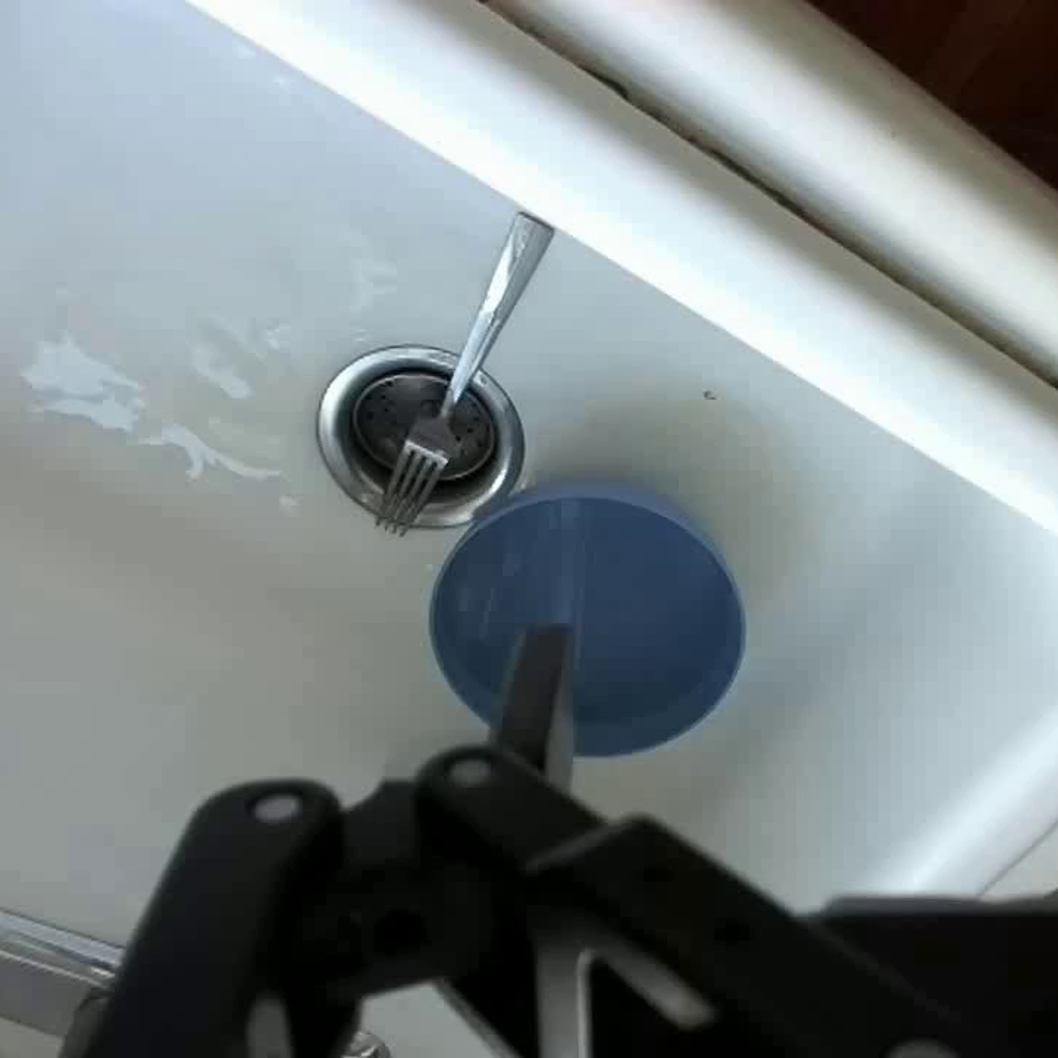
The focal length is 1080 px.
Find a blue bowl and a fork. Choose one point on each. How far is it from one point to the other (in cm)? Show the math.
Blue bowl: pixel (579, 556), depth ≈ 63.5 cm
Fork: pixel (429, 435), depth ≈ 62.5 cm
Offset across the image ≈ 11.1 cm
Depth offset = 63.5 - 62.5 = 1.0 cm
Straight-line distance = sqrt(offset across the image^2 + depth offset^2) = sqrt(11.1^2 + 1.0^2) = 11.1 cm
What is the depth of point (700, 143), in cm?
34.8
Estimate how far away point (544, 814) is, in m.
0.11
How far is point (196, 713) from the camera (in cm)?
68.2
